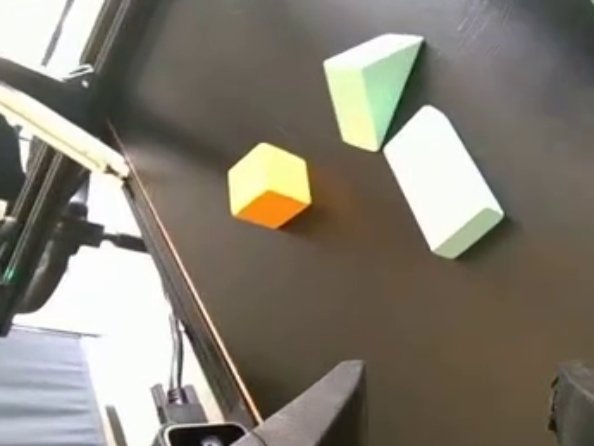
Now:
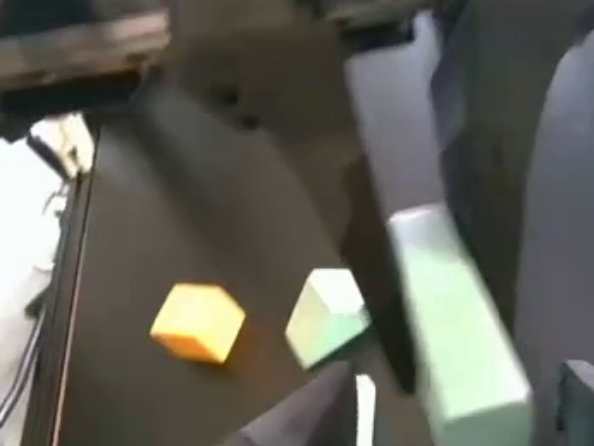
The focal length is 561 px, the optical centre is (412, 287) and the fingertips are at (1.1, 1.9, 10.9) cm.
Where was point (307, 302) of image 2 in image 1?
[340, 94]
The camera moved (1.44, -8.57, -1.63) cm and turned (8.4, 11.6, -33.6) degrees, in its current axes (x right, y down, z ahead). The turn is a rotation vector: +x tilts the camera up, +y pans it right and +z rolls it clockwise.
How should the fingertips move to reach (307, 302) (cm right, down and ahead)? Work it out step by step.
In image 1: (340, 94)
Lens distortion: small
Without the rotation = (340, 94) rotated by (-8.4, -11.6, 33.6) degrees = (328, 135)
Disparity in y = 135 - 302 = -167 px
Pixels from centre = 135 - 287 = -152 px
Depth = (focal length * move down - pixels from centre * move ahead) / disparity = (561 * (-8.57) - (-152) * (-1.63)) / (-167) = (-4807.77 - 247.76) / (-167) = -5055.53 / (-167) = 30.3 cm
Right of the camera = (x - centre x) * depth / focal length = (307 - 412) * 30.3 / 561 = -5.7 cm
Down from the camera = (y - centre y) * depth / focal length = (302 - 287) * 30.3 / 561 = 0.8 cm
Offset = (right, down, depth) - fingertips = (-5.7, 0.8, 30.3) - (1.1, 1.9, 10.9) = (-6.8, -1.1, 19.4) cm
Would closing now pinch that exact spot? no
